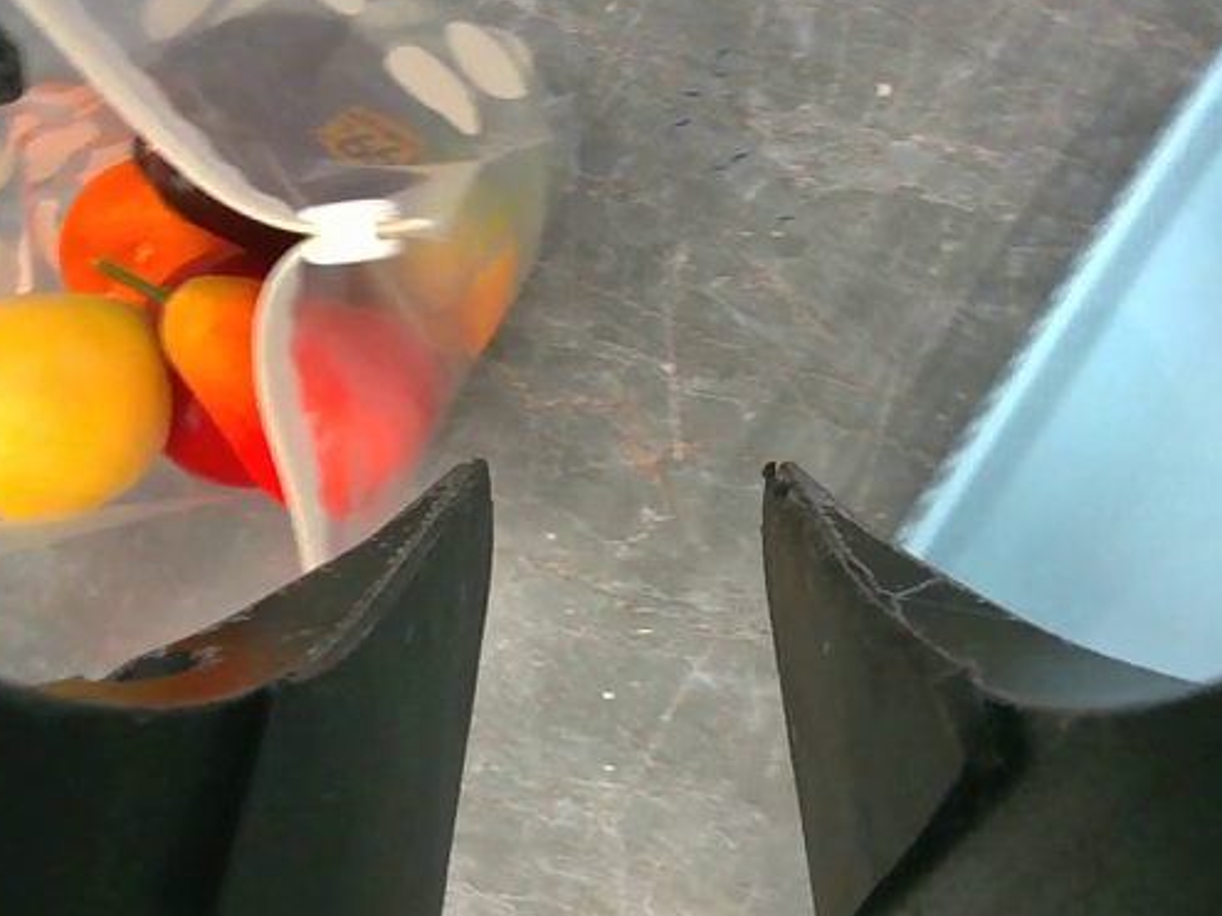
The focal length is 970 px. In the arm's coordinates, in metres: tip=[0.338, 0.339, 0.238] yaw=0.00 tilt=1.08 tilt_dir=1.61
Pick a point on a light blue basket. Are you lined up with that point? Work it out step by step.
Light blue basket: at (1183, 487)
Going straight down, the gripper lands at: (676, 520)
Error right in the image: about 0.188 m
Error up in the image: about 0.010 m
Image right, in the arm's axes = (cos(yaw), sin(yaw)) = (cos(0.00), sin(0.00)) = (1.000, 0.000)
Image up, in the arm's axes = (-sin(yaw), cos(yaw)) = (0.000, 1.000)
Move = error right * image right + error up * image up = 0.188 * (1.000, 0.000) + 0.010 * (0.000, 1.000) = (0.188, 0.010) m
Goal = tip + move = (0.338, 0.339) + (0.188, 0.010) = (0.526, 0.349) m
Distance to move = sqrt(0.188^2 + 0.010^2) = 0.188 m
Lined up (within 0.02 m)? 0.188 >= 0.02, so no
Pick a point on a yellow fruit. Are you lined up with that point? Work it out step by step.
Yellow fruit: at (40, 393)
Going straight down, the gripper lands at: (676, 520)
Error right in the image: about -0.156 m
Error up in the image: about 0.028 m
Image right, in the arm's axes = (cos(yaw), sin(yaw)) = (cos(0.00), sin(0.00)) = (1.000, 0.000)
Image up, in the arm's axes = (-sin(yaw), cos(yaw)) = (0.000, 1.000)
Move = error right * image right + error up * image up = -0.156 * (1.000, 0.000) + 0.028 * (0.000, 1.000) = (-0.156, 0.028) m
Goal = tip + move = (0.338, 0.339) + (-0.156, 0.028) = (0.182, 0.367) m
Distance to move = sqrt((-0.156)^2 + 0.028^2) = 0.158 m
Lined up (within 0.02 m)? 0.158 >= 0.02, so no
